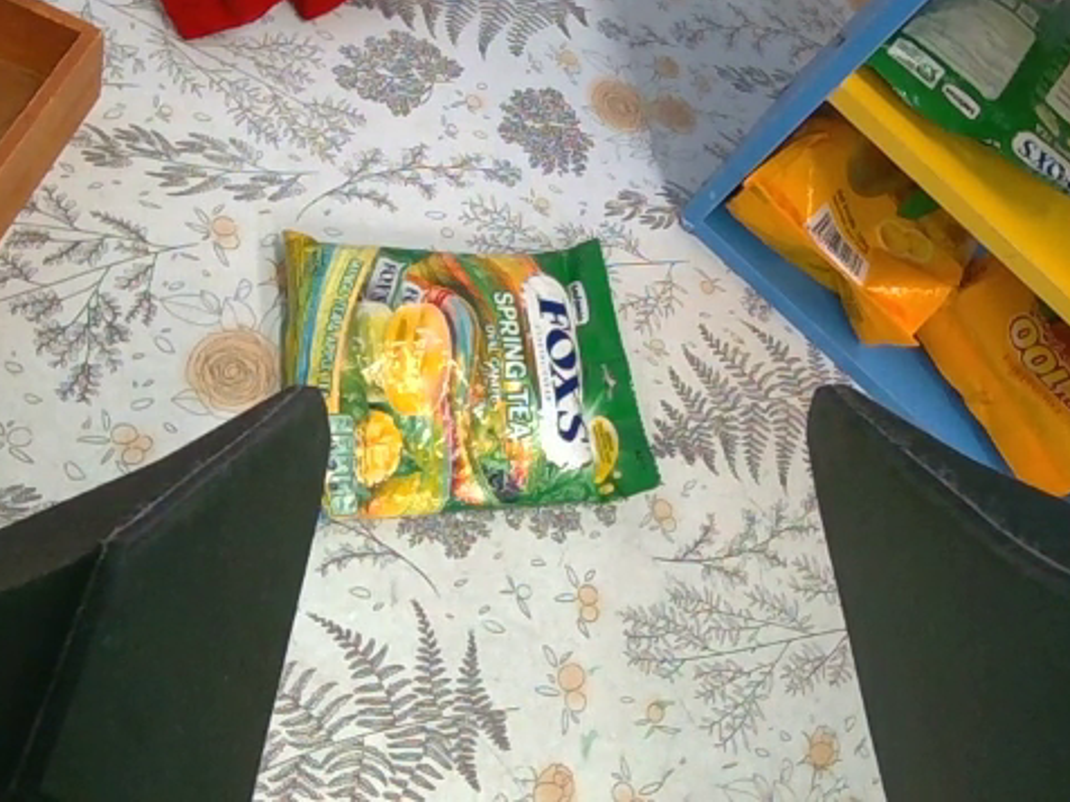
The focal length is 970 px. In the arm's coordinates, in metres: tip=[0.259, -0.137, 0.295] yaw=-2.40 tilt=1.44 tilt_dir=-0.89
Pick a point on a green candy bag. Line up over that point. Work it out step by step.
Green candy bag: pixel (459, 353)
Going straight down, the gripper lands at: (258, 670)
Offset right in the image ≈ 0.061 m
Offset up in the image ≈ 0.136 m
Image right, in the arm's axes = (cos(yaw), sin(yaw)) = (cos(-2.40), sin(-2.40)) = (-0.737, -0.675)
Image up, in the arm's axes = (-sin(yaw), cos(yaw)) = (0.675, -0.737)
Move = offset right · image right + offset up · image up = 0.061 · (-0.737, -0.675) + 0.136 · (0.675, -0.737) = (0.047, -0.141) m
New position = tip + move = (0.259, -0.137) + (0.047, -0.141) = (0.306, -0.278) m
Length of the move = √(0.047² + (-0.141)²) = 0.149 m
Lined up already (within 0.02 m)? 0.149 ≥ 0.02, so no
